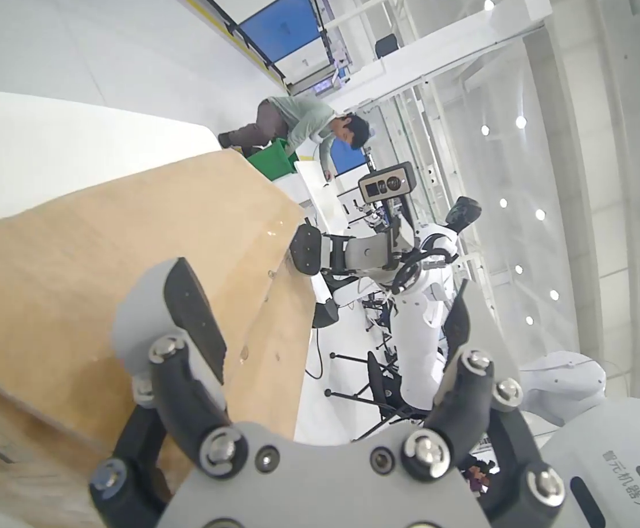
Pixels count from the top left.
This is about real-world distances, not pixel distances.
- dist the spot at [558, 145] to the spot at [618, 281]: 2.46 m
- dist the spot at [353, 264] to the spot at [513, 202]: 6.34 m
- dist the spot at [43, 16] to the spot at [592, 429]: 2.07 m
- camera-nearest of the spot at [353, 264] and the spot at [558, 145]: The spot at [353, 264]
- the spot at [618, 281] camera distance: 4.09 m
- estimated depth of the spot at [499, 24]: 3.57 m
- further back: the spot at [513, 202] or the spot at [592, 429]: The spot at [513, 202]
- sensor-to-spot at [43, 16] distance: 0.99 m
